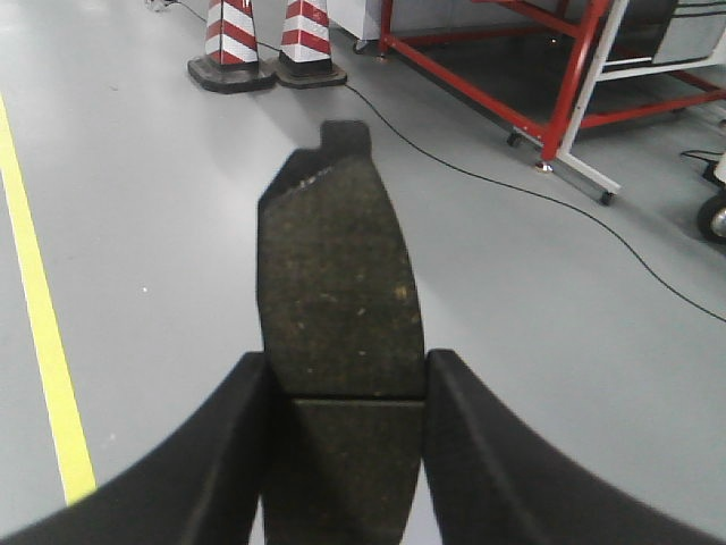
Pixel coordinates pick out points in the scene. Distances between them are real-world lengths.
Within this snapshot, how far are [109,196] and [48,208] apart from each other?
179mm

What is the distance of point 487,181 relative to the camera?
2208 millimetres

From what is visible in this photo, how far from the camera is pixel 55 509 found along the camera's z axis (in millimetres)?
1023

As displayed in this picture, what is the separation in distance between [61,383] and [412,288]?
135.4cm

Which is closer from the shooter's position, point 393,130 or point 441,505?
point 441,505

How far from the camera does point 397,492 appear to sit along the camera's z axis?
127 millimetres

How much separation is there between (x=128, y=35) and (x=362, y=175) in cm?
332.9

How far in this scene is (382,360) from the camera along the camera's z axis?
0.12 metres

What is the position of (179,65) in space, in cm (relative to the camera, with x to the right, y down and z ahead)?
(-83.5, -90.0, 277.6)

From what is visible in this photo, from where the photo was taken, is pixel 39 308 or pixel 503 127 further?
pixel 503 127

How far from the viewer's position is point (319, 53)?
9.053 ft

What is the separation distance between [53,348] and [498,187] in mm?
1598

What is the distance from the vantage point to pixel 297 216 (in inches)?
4.58

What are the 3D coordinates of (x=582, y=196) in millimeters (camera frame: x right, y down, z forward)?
(902, -197, 2180)

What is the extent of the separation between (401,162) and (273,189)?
2.17 meters

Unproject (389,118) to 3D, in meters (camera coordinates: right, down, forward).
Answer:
(0.185, -0.595, 2.578)

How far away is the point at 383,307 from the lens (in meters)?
0.12

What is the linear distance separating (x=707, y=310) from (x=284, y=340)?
1.96 meters

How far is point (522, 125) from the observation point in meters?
2.38

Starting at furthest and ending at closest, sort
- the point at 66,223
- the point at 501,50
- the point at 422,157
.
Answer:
1. the point at 501,50
2. the point at 422,157
3. the point at 66,223

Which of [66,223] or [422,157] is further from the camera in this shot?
[422,157]

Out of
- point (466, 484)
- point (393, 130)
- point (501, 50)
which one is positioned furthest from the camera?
point (501, 50)

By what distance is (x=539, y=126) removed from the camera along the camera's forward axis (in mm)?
2320
